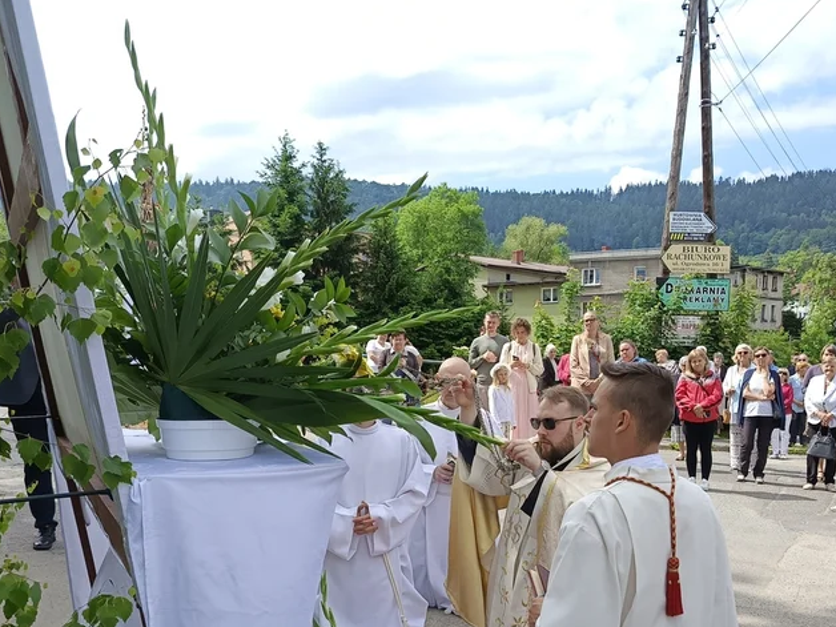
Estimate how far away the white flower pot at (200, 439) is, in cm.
229.9
